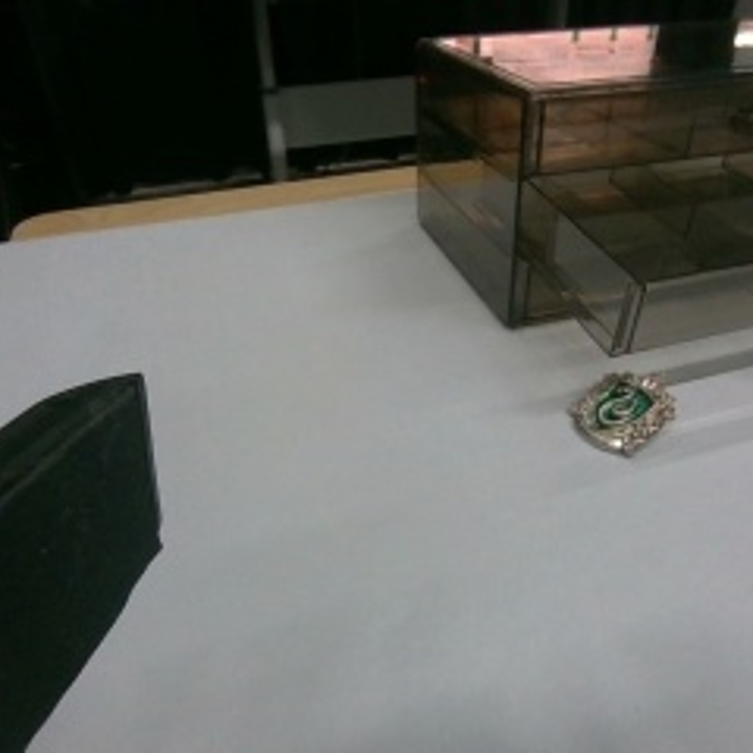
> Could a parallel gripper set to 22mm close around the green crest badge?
No
